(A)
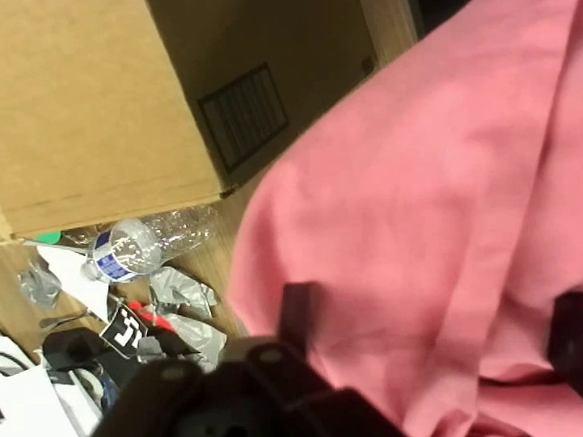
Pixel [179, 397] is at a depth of 10.6 centimetres.
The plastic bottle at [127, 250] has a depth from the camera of 66.8 centimetres.
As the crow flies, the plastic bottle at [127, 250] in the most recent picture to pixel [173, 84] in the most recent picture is 42.8 centimetres.
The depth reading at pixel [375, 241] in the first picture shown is 15.7 centimetres.
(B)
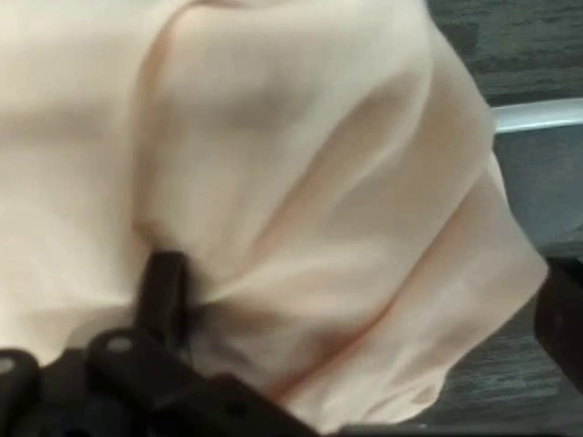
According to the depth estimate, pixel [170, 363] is 10.9 centimetres from the camera.
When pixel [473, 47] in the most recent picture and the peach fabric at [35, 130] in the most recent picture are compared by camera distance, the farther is pixel [473, 47] in the most recent picture.
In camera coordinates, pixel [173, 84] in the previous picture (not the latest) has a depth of 27.1 centimetres.
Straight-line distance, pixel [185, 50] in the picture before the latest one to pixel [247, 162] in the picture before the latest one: 6.2 centimetres.
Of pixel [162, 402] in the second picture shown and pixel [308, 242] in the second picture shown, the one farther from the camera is pixel [308, 242] in the second picture shown.
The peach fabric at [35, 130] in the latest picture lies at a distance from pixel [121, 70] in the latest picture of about 2.4 centimetres.
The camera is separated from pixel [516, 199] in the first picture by 14.0 centimetres.
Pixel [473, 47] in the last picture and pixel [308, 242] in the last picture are 131.8 centimetres apart.
